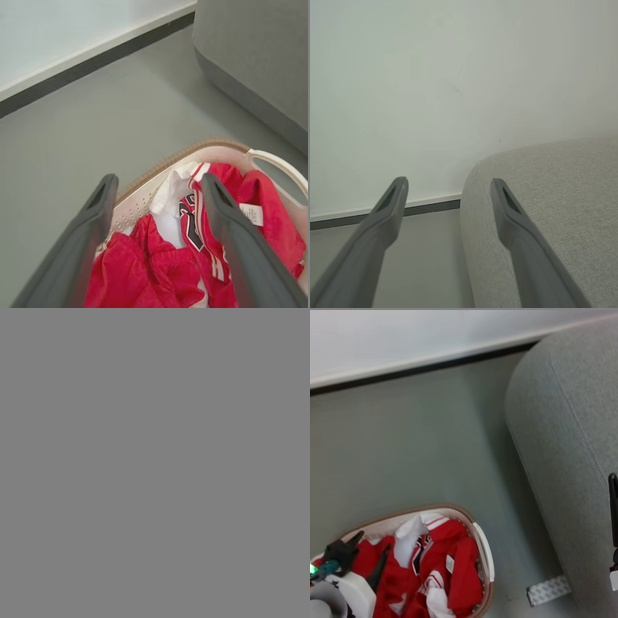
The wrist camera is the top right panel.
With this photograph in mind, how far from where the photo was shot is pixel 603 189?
0.28 m

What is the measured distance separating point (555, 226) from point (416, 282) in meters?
0.46

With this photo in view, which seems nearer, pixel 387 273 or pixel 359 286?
pixel 359 286

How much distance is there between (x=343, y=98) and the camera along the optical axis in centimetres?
55.0

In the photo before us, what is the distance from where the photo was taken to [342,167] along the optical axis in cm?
63.3

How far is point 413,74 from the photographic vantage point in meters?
0.56

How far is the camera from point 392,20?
1.640 feet

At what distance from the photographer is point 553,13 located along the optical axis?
0.55 metres

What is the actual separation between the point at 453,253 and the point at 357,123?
479mm

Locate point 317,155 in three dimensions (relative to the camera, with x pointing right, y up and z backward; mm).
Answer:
(-450, -5, -604)

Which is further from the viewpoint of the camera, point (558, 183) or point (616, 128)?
point (616, 128)

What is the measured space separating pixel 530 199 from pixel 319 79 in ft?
1.90

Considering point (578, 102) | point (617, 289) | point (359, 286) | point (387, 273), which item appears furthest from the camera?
point (578, 102)

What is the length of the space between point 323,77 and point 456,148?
0.41 meters

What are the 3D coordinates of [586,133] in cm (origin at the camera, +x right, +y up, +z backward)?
(40.7, 6.8, -71.8)

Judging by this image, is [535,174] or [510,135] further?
[510,135]

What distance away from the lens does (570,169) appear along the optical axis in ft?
1.08

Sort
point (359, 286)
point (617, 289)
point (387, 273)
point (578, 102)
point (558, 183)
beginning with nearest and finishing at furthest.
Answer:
point (359, 286)
point (617, 289)
point (558, 183)
point (387, 273)
point (578, 102)

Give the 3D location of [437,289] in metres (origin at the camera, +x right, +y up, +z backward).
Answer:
(-0.070, -0.359, -0.515)

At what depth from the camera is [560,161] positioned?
35.4 cm

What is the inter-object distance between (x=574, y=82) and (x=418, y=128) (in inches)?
19.04

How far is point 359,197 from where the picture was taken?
2.273 feet

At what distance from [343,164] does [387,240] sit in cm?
65.4
